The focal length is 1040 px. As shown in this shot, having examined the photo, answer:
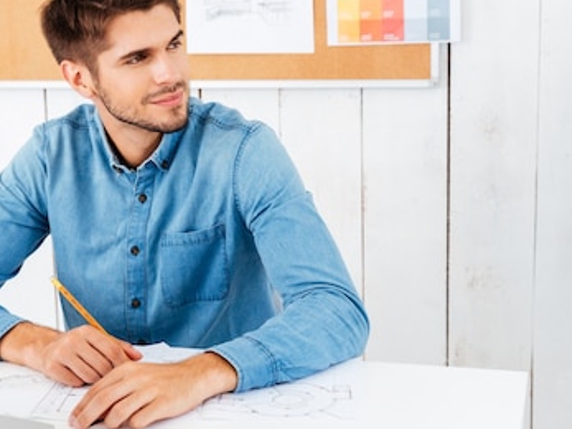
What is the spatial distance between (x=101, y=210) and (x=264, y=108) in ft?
2.39

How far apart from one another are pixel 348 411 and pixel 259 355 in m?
0.15

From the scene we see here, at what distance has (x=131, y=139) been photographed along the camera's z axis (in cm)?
183

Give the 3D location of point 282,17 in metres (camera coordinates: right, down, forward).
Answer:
(-0.01, -0.44, 2.35)

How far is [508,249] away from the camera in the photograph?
91.6 inches

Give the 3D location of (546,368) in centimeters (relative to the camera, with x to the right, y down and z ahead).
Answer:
(59, 35, 234)

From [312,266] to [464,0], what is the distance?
3.07ft

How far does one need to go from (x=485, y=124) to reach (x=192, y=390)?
122cm

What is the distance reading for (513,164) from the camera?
2.29 meters

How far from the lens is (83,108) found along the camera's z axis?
188 centimetres

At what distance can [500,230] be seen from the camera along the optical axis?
2324 mm

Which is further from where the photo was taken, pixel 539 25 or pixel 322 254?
pixel 539 25

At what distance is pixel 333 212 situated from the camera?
2.43 metres

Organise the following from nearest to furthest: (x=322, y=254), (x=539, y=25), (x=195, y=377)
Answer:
1. (x=195, y=377)
2. (x=322, y=254)
3. (x=539, y=25)

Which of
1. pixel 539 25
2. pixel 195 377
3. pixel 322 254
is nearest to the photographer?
pixel 195 377

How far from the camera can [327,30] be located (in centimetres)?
233

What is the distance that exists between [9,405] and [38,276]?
4.32 ft

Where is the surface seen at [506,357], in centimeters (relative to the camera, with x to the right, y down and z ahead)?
(50, 32, 236)

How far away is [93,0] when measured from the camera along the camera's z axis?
1.78m

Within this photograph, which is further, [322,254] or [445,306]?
[445,306]

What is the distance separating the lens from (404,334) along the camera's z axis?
2.42 metres

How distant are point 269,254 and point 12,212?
1.58 ft

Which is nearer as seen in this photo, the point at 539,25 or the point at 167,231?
the point at 167,231
